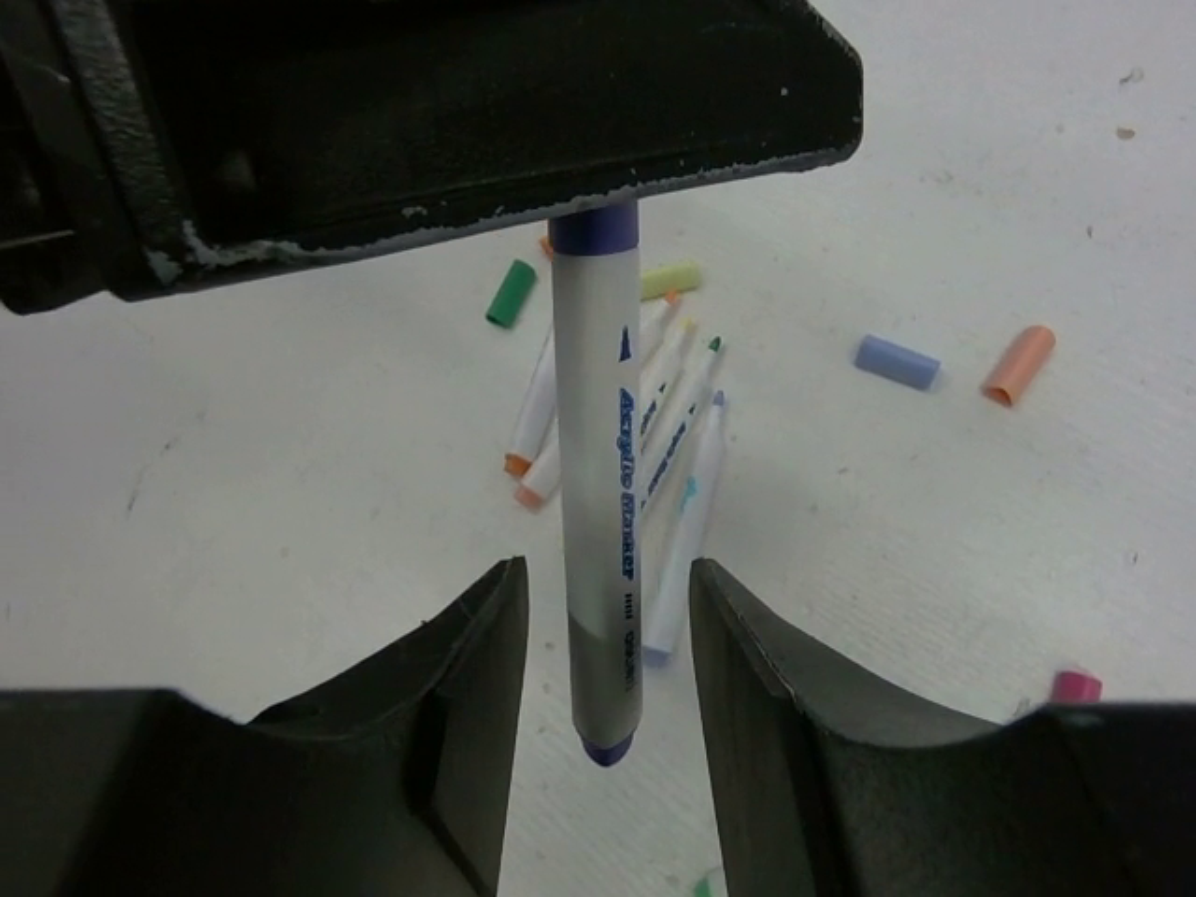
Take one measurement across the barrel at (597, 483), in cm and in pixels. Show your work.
Real span ≈ 1.2 cm
Endpoints: (561, 484), (636, 482)
Span in pixels = √((636 - 561)² + (484 - 482)²) = 75 px
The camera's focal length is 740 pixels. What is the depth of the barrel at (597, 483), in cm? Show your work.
Depth = focal length · real span / span in pixels = 740 · 1.2 / 75 = 11.8 cm
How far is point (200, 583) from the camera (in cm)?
34.0
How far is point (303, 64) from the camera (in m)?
0.07
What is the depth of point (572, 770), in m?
0.28
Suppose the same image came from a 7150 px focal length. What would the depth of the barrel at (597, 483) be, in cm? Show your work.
Depth = focal length · real span / span in pixels = 7150 · 1.2 / 75 = 114.4 cm
